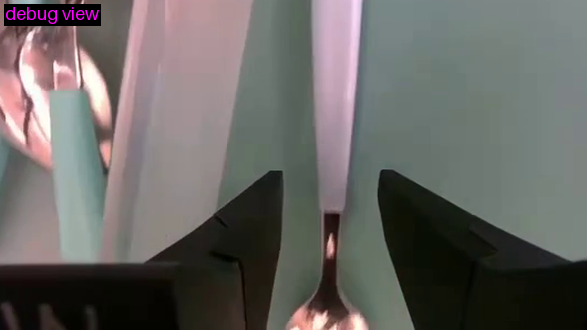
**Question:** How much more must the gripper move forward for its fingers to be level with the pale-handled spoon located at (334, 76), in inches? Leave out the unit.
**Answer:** 0.4

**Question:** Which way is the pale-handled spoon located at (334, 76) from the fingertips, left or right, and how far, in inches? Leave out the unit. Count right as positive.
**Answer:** -0.1

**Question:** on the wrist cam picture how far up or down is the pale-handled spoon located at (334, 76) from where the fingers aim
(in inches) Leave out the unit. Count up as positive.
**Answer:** 1.3

